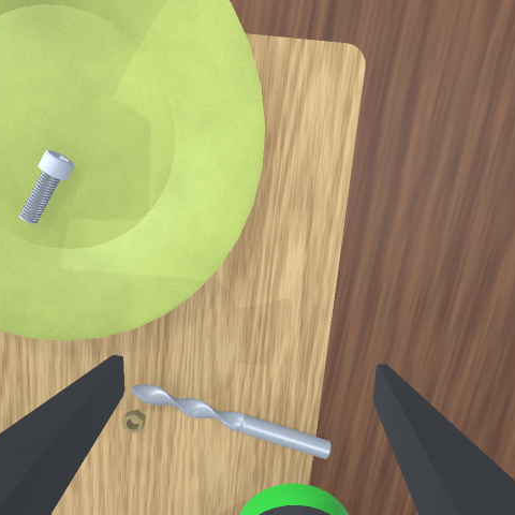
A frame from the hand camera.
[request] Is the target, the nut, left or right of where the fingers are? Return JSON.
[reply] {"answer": "left"}
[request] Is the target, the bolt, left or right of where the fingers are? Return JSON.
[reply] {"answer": "left"}
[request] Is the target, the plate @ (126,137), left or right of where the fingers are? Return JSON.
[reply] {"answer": "left"}
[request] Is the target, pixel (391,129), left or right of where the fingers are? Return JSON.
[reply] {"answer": "right"}
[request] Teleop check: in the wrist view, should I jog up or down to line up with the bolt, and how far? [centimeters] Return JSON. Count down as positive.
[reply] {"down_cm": -5.2}
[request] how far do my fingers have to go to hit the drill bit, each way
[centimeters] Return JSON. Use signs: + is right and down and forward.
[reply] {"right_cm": -1.0, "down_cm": 6.3, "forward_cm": 7.5}
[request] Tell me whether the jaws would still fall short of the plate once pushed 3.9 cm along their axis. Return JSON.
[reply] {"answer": true}
